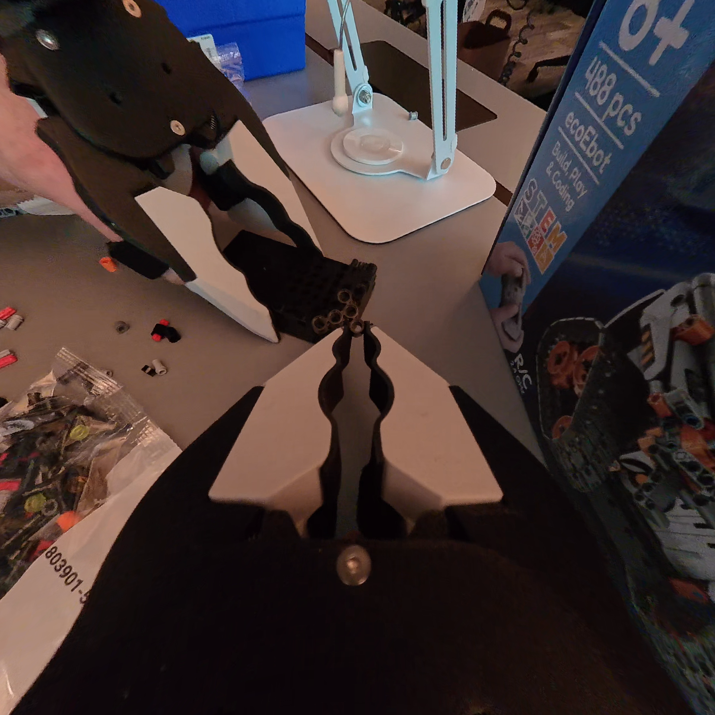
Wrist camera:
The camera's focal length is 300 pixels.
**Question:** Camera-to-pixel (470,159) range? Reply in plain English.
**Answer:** The range from the camera to pixel (470,159) is 31.9 centimeters.

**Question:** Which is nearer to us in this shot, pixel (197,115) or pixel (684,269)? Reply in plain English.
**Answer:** Of pixel (197,115) and pixel (684,269), the camera is closer to pixel (684,269).

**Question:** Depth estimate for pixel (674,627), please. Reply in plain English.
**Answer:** Seen from the camera, pixel (674,627) lies at a depth of 10.5 centimeters.

